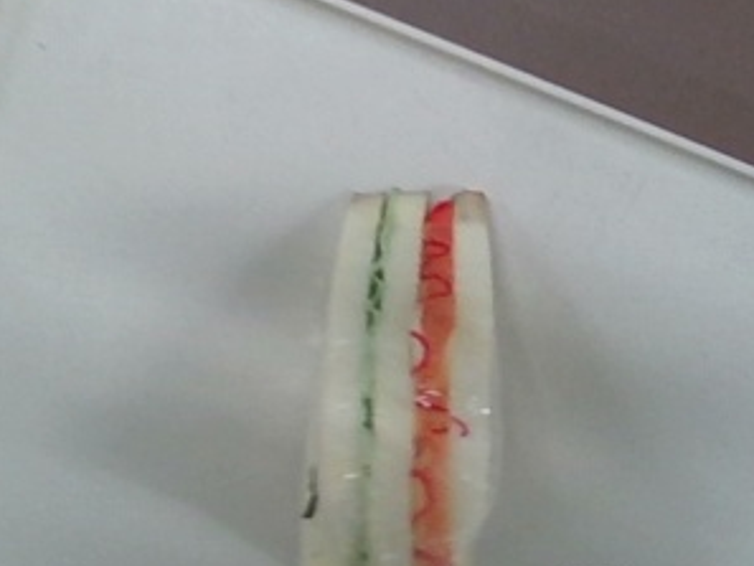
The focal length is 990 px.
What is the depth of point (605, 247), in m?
0.34
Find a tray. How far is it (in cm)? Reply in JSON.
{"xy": [97, 232], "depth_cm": 34.5}
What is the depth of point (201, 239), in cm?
34.3
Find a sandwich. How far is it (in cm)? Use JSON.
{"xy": [410, 409], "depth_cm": 28.1}
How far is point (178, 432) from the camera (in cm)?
36.0
